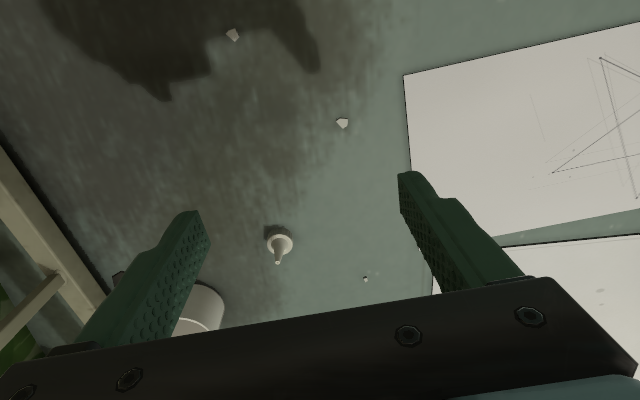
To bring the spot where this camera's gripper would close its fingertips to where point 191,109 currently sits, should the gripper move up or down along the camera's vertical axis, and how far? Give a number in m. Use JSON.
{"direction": "up", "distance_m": 0.070}

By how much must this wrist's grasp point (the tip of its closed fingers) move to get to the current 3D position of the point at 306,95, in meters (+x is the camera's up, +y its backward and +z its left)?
(0.080, -0.084, 0.001)

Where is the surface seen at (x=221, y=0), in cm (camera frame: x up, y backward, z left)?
(12.6, -20.7, 6.2)

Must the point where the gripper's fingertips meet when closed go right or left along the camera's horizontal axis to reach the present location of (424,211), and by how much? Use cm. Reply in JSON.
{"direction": "right", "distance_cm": 4.6}

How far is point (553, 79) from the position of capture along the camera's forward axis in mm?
235

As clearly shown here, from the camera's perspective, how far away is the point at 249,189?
26.9 centimetres

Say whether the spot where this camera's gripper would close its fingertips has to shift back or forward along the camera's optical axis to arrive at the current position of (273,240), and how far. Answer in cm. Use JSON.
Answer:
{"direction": "forward", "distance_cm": 12.7}

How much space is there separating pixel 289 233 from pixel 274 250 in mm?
21

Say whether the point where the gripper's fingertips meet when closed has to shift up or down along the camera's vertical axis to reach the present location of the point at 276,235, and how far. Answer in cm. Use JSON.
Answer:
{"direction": "down", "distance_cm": 2.5}

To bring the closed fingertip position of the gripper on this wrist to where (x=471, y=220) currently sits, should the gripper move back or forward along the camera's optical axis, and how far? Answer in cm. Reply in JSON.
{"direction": "back", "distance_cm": 4.8}

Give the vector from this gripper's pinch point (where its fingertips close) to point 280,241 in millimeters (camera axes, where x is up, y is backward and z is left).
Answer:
(-30, -125, 24)

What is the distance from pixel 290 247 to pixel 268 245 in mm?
19

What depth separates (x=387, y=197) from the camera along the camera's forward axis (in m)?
0.278

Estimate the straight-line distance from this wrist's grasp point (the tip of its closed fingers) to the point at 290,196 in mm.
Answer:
122

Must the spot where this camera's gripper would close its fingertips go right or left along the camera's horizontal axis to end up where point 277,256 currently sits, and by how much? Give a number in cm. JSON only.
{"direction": "left", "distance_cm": 2.5}

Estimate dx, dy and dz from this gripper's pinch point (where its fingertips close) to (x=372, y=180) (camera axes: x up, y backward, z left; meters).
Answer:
(0.021, -0.117, -0.052)

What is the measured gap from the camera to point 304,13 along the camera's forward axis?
8.37 inches

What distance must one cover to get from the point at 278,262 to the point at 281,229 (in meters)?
0.033

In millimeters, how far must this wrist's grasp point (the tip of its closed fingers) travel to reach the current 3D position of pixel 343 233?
146

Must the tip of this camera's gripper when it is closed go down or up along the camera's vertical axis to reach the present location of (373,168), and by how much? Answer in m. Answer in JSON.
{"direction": "up", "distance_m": 0.030}
